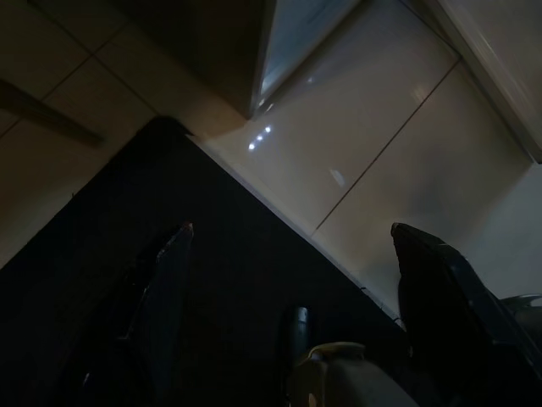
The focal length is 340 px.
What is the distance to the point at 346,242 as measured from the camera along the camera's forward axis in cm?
67.6

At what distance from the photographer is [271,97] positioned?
2.216 feet

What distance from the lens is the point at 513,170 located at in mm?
769

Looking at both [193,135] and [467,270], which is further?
[193,135]

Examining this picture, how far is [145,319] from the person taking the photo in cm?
7.2

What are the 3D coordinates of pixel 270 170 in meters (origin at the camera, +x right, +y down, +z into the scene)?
(0.000, -0.065, 0.667)

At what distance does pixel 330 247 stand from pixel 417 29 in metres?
0.525

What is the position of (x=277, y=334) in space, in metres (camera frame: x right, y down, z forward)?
(0.013, 0.245, 0.631)

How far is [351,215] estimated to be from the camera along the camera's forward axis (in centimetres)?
68.4

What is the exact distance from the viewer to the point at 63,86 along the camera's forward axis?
0.625 metres

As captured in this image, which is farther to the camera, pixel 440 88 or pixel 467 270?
pixel 440 88

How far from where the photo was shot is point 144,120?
2.096 ft

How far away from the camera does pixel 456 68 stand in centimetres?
75.8

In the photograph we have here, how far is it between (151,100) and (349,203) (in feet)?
1.430

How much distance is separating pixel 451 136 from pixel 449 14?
24.8 centimetres

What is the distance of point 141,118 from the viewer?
638 millimetres

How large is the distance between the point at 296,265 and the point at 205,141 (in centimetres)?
29.7

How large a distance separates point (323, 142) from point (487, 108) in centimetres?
40.5

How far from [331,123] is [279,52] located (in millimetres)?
223

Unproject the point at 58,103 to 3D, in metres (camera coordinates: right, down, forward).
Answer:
(-0.389, -0.182, 0.617)
